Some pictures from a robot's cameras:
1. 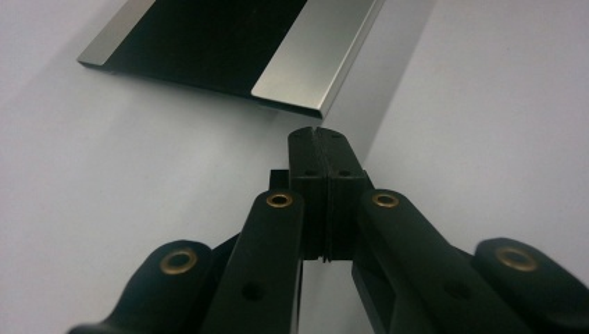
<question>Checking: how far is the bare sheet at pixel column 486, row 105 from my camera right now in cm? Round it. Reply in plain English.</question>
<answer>Looks like 12 cm.</answer>
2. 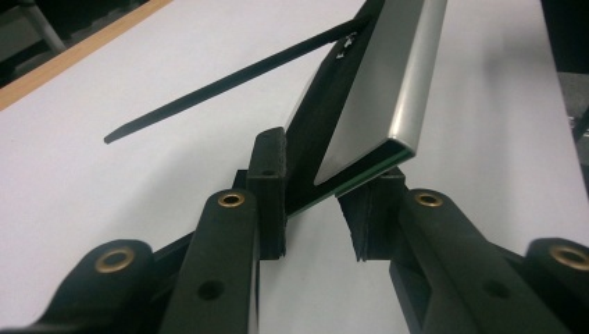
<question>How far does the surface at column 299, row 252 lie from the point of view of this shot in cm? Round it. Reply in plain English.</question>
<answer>It's 18 cm away.</answer>
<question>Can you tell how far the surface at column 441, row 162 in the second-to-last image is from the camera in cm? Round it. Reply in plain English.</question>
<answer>About 11 cm from the camera.</answer>
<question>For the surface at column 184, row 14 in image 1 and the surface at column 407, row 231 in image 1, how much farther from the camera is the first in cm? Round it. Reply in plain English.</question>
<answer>The surface at column 184, row 14 in image 1 is 11 cm farther back.</answer>
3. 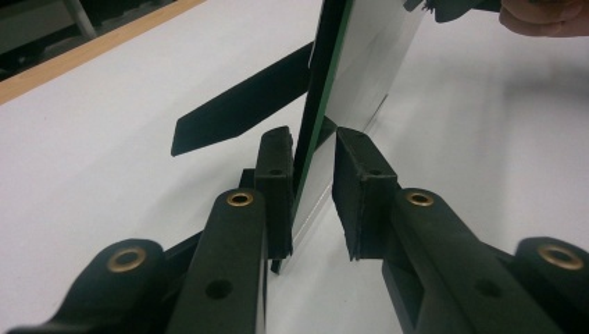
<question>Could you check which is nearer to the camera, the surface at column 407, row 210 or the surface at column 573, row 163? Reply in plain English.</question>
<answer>The surface at column 407, row 210 is closest.</answer>
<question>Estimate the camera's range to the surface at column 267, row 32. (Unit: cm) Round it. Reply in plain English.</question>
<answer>Approximately 39 cm.</answer>
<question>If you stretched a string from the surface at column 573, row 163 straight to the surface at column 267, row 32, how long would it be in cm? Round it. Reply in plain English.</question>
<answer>roughly 34 cm</answer>
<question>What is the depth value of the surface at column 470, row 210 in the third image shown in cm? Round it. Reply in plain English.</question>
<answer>It's 19 cm away.</answer>
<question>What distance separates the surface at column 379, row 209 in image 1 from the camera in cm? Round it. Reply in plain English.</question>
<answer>Close to 7 cm.</answer>
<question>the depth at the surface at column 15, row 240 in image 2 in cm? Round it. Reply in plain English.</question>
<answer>It's about 20 cm away.</answer>
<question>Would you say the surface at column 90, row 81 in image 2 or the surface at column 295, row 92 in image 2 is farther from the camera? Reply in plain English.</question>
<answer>I think the surface at column 90, row 81 in image 2.</answer>
